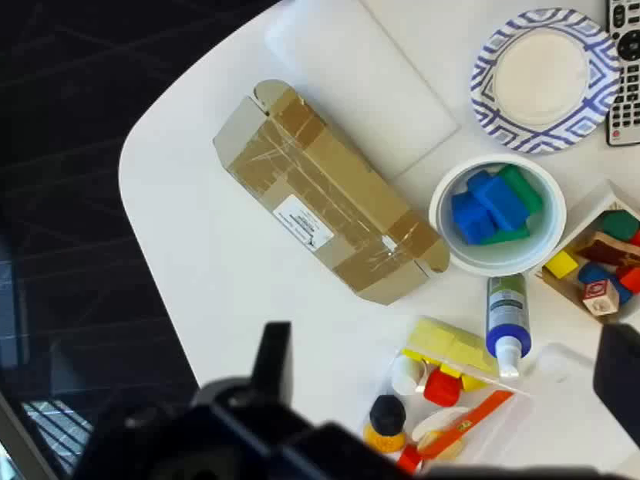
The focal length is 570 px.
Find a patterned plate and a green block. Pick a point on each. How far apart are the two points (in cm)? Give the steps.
Patterned plate: pixel (533, 137), depth ≈ 64.6 cm
Green block: pixel (508, 172), depth ≈ 65.7 cm
Difference in the image plane ≈ 4.5 cm
Depth difference = 65.7 - 64.6 = 1.1 cm
Total distance = √(difference in the image plane² + depth difference²) = √(4.5² + 1.1²) = 4.6 cm
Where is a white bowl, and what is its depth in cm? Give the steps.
Position in the image: (502, 259)
Edge pixels: (448, 243), (555, 182)
Span in pixels = √((555 - 448)² + (243 - 182)²) = 123 px
Real span ≈ 14.1 cm
Distance from the camera = focal length × real span / span in pixels = 570 × 14.1 / 123 = 65.3 cm
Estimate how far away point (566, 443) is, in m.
0.875
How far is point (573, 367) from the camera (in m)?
0.798
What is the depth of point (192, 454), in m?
0.111
